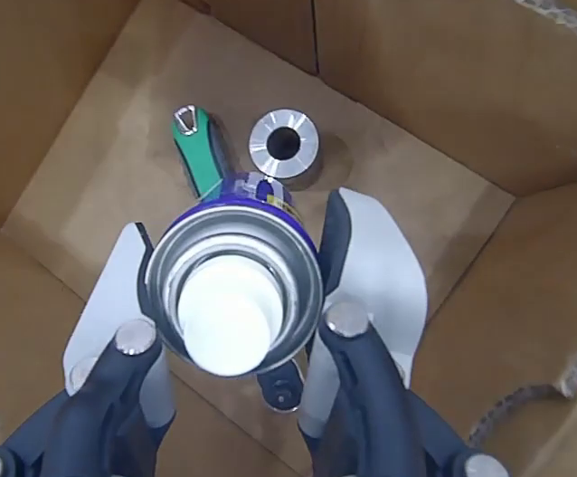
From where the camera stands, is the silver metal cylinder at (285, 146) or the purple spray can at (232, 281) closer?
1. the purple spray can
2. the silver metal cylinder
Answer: 1.
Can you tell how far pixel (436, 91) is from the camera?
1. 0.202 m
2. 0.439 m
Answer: 1.
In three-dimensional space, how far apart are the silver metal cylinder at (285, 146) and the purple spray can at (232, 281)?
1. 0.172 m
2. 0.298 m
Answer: 1.
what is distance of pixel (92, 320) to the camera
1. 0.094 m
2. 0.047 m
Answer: 1.
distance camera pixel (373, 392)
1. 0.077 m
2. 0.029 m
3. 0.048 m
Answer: 1.
